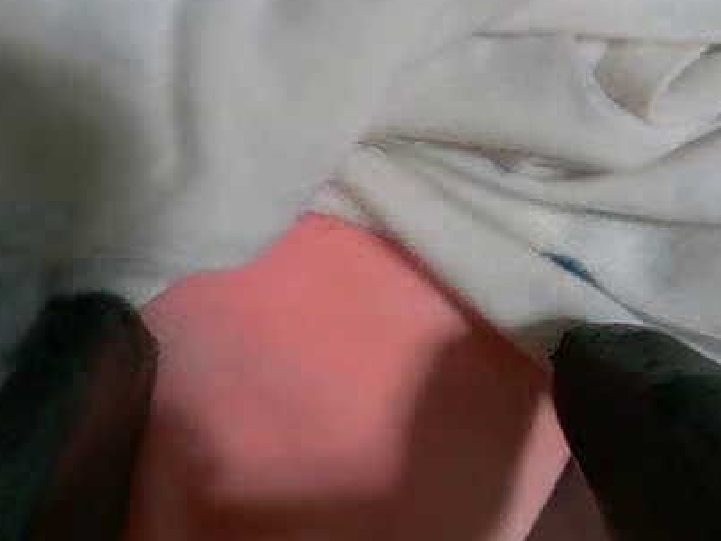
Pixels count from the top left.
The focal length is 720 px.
For this image, determine the depth of point (372, 438). (in mm)
Answer: It's 102 mm away.
Please tell me whether point (95, 388) or the pink garment at pixel (319, 467) is farther from the camera.
Answer: Probably the pink garment at pixel (319, 467).
How much farther off is point (684, 13) than point (0, 63) (mm)?
Answer: Depth difference is 28 mm.
What is the depth value of point (607, 468) (mm)?
Answer: That's 90 mm.
the depth at point (542, 282) (mm)?
Answer: About 108 mm.
